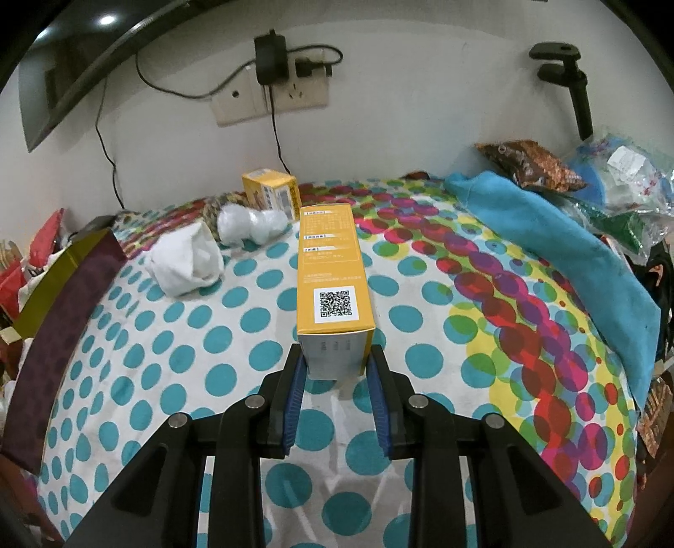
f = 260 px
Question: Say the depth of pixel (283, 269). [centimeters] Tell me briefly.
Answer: Around 22.6 cm.

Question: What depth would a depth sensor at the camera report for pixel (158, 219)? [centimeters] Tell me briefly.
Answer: 37.0 cm, roughly.

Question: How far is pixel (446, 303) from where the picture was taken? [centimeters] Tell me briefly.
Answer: Maybe 17.9 cm.

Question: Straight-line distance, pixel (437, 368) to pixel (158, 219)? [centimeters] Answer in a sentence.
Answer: I'd say 47.1 cm.

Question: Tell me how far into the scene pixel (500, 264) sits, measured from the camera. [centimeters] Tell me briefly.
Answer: About 20.3 cm from the camera.

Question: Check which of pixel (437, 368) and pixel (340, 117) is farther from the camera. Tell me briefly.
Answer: Pixel (340, 117), I'd say.

